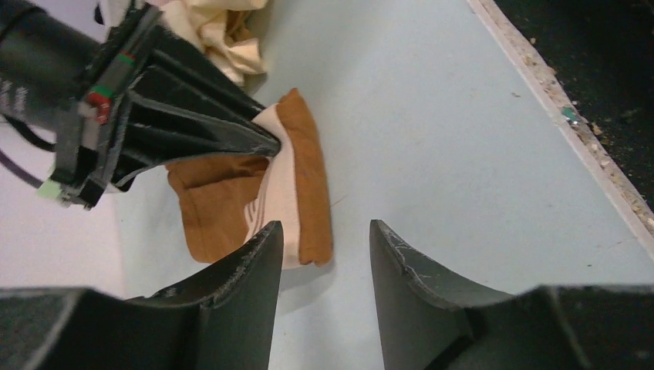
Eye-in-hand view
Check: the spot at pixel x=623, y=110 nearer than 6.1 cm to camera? No.
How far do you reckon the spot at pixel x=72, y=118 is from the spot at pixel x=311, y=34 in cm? Approx. 12.8 cm.
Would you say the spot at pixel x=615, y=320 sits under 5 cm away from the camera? Yes.
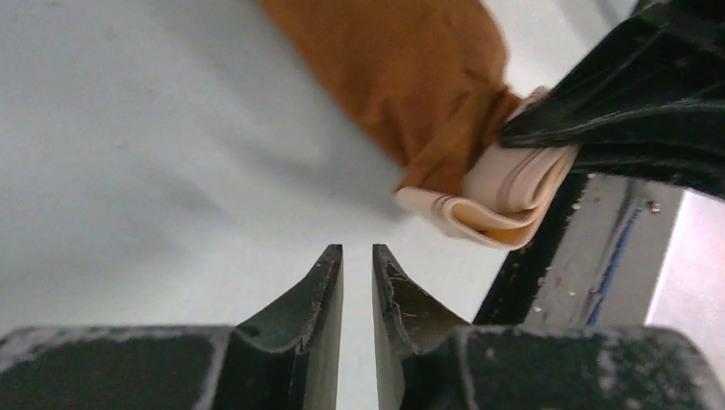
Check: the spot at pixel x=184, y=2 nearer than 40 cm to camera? Yes.
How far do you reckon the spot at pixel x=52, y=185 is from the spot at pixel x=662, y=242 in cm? Approx. 41.7 cm.
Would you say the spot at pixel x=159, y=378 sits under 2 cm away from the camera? No.
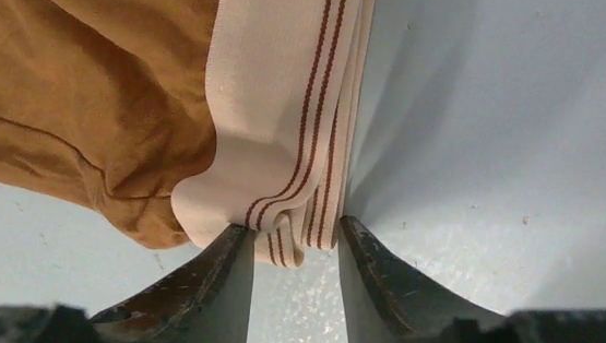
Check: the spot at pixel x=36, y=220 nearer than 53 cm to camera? Yes.
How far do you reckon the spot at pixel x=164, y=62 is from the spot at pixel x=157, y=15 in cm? Approx. 1.4 cm.
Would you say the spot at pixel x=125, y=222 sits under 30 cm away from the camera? Yes.
